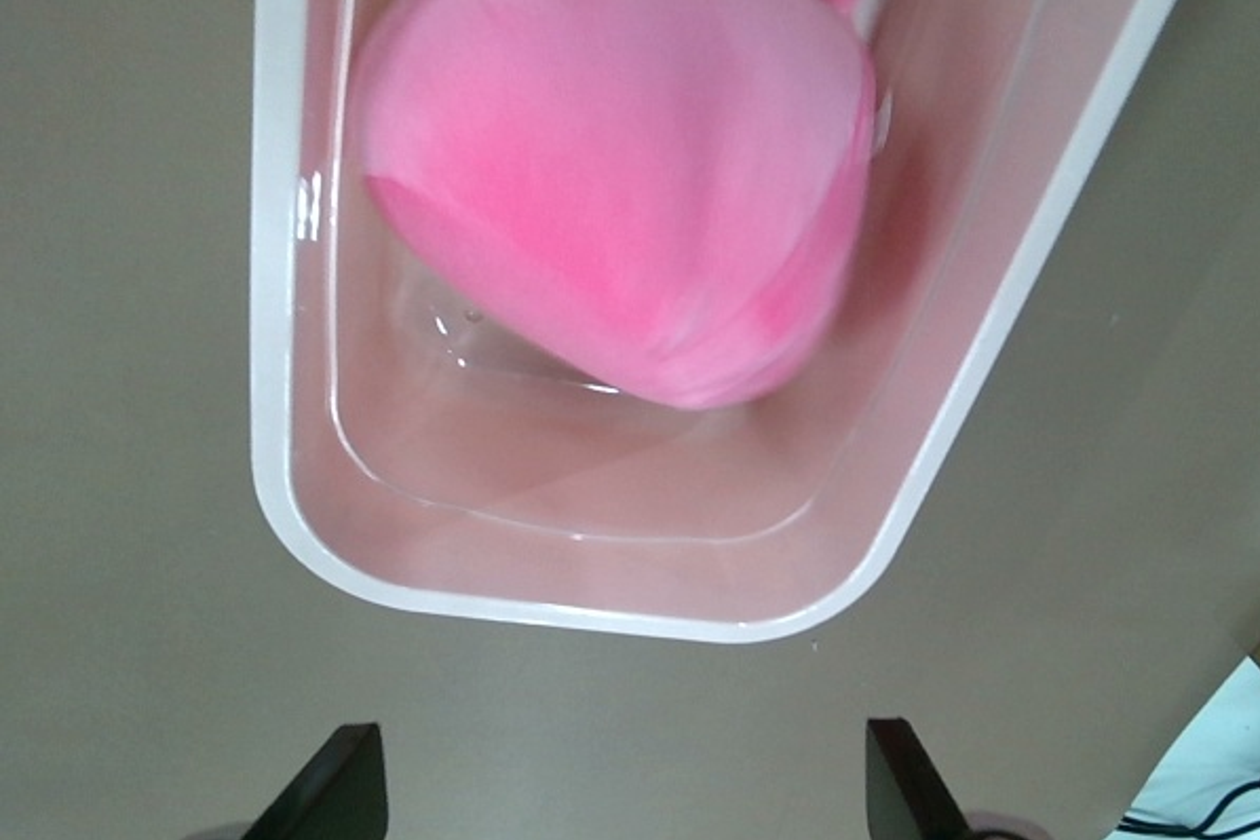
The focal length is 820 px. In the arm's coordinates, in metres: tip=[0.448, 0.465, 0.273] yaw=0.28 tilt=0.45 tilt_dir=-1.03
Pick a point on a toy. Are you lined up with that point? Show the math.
Toy: at (613, 161)
Spot straight below the gripper: (590, 376)
Error right in the picture ≈ 0.012 m
Error up in the picture ≈ 0.078 m
Picture right, in the arm's axes = (cos(yaw), sin(yaw)) = (cos(0.28), sin(0.28)) = (0.961, 0.276)
Picture up, in the arm's axes = (-sin(yaw), cos(yaw)) = (-0.276, 0.961)
Move = error right · picture right + error up · picture up = 0.012 · (0.961, 0.276) + 0.078 · (-0.276, 0.961) = (-0.010, 0.078) m
Goal = tip + move = (0.448, 0.465) + (-0.010, 0.078) = (0.438, 0.543) m
Length of the move = √((-0.010)² + 0.078²) = 0.079 m
Lined up (within 0.02 m)? 0.079 ≥ 0.02, so no
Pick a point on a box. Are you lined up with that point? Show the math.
Box: at (592, 615)
Spot straight below the gripper: (590, 376)
Error right in the picture ≈ -0.007 m
Error up in the picture ≈ -0.084 m
Picture right, in the arm's axes = (cos(yaw), sin(yaw)) = (cos(0.28), sin(0.28)) = (0.961, 0.276)
Picture up, in the arm's axes = (-sin(yaw), cos(yaw)) = (-0.276, 0.961)
Move = error right · picture right + error up · picture up = -0.007 · (0.961, 0.276) + (-0.084) · (-0.276, 0.961) = (0.016, -0.083) m
Goal = tip + move = (0.448, 0.465) + (0.016, -0.083) = (0.464, 0.382) m
Length of the move = √(0.016² + (-0.083)²) = 0.085 m
Lined up (within 0.02 m)? 0.085 ≥ 0.02, so no
